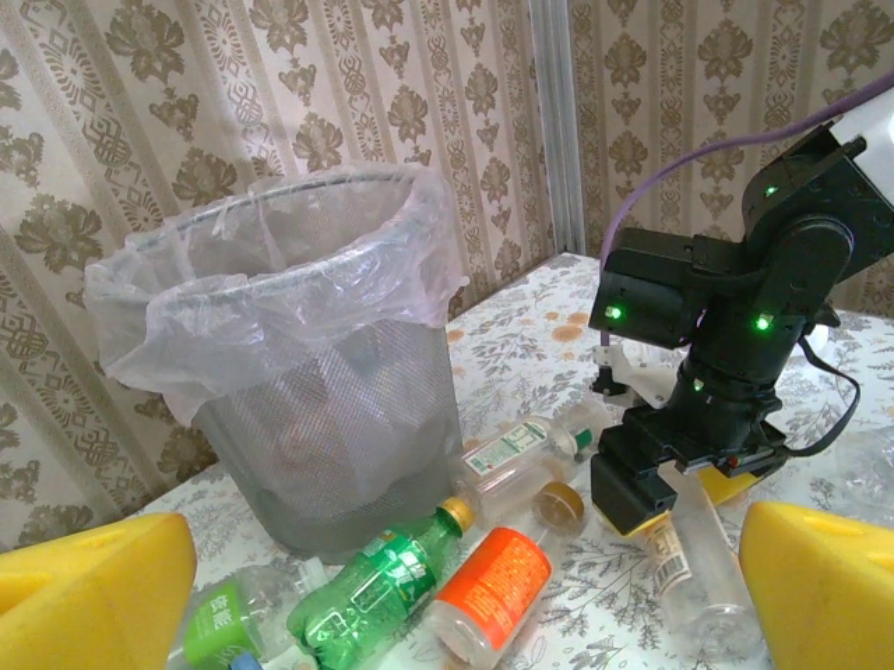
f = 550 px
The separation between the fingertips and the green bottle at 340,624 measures 0.344 m.
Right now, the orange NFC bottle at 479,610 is 0.304 m from the gripper tips.
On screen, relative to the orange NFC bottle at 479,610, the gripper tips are higher.
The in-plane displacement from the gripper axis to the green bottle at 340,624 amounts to 0.081 m left and 0.278 m down.
